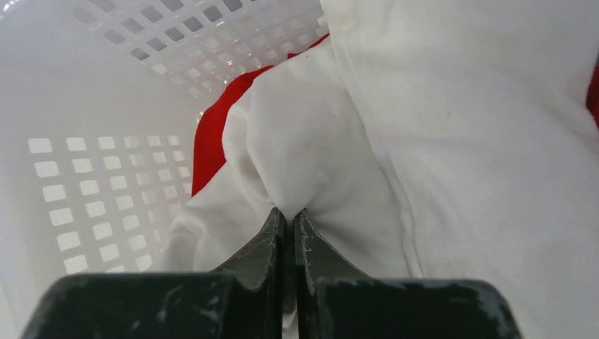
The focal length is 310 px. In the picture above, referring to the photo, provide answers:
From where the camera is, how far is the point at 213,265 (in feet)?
0.493

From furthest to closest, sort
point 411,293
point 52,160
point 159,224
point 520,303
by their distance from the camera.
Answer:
point 159,224, point 52,160, point 520,303, point 411,293

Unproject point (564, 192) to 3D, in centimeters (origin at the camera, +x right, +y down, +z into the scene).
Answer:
(9.7, 0.8, 11.0)

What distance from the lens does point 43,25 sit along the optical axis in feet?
0.387

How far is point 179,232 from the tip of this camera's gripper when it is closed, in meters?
0.062

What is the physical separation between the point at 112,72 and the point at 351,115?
116 mm

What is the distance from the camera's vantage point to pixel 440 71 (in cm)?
12.7

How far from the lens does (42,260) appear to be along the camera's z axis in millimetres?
119

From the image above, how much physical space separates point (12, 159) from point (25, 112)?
0.066 feet

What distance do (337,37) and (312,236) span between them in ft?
0.325

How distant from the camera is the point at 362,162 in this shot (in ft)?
0.471

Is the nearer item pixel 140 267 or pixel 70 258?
pixel 70 258

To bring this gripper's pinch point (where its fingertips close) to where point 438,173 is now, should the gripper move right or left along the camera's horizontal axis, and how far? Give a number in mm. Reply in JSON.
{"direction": "right", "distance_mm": 61}

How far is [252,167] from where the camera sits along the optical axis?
148mm

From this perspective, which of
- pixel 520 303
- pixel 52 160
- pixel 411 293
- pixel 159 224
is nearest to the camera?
pixel 411 293

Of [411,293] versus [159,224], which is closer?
[411,293]

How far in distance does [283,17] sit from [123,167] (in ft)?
0.374

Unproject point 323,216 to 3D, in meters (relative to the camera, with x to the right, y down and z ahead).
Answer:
(0.011, 0.021, 0.140)

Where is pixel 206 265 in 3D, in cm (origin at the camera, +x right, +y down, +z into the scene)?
(-4.6, 4.7, 15.1)

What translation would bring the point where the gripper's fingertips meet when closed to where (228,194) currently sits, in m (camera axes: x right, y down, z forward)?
(-0.033, -0.008, 0.011)

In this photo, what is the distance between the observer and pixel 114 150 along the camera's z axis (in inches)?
6.15

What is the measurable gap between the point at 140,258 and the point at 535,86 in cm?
19.0

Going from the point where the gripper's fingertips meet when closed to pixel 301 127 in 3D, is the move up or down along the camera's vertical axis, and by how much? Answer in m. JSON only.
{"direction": "up", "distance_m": 0.041}

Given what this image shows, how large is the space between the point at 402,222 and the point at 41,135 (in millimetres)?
161

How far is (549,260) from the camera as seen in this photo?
0.109m

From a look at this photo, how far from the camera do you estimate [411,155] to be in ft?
0.433

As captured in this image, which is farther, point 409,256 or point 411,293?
point 409,256
